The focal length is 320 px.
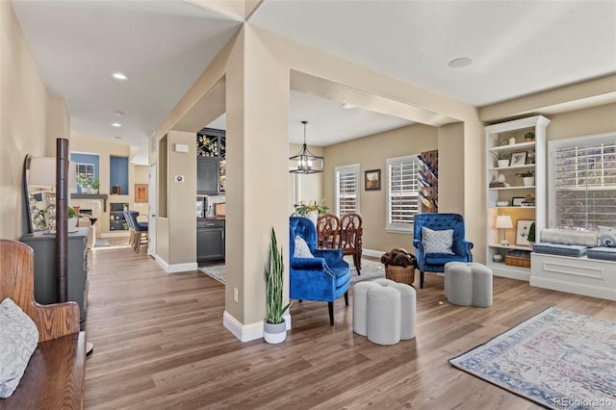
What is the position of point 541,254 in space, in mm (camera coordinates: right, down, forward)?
(3252, 691, 4461)

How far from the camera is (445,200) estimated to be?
5277 mm

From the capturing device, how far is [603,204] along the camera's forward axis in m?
4.34

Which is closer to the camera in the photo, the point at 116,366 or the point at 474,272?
the point at 116,366

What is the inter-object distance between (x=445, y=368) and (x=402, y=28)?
2.79 meters

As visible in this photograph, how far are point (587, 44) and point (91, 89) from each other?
5.84 metres

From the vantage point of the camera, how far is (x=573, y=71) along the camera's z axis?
3.79 meters

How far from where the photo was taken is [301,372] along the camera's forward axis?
2188mm

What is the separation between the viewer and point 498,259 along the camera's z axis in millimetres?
5188

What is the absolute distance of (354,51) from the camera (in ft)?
10.8

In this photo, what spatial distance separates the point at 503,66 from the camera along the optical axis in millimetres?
3648

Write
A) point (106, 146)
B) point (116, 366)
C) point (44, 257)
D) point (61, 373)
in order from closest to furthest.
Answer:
point (61, 373) < point (116, 366) < point (44, 257) < point (106, 146)

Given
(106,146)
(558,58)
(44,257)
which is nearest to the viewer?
(44,257)

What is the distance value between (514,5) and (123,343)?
421 centimetres

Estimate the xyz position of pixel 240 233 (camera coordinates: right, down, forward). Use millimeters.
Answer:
(-589, 246, 2779)

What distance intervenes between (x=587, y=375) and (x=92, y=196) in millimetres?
13188

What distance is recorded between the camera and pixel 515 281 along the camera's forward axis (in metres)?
4.74

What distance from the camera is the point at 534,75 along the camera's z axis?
3904 millimetres

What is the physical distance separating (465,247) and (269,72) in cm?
331

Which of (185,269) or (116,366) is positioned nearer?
(116,366)

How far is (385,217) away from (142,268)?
4867 millimetres

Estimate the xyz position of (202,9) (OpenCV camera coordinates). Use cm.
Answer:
(-84, -156, 255)
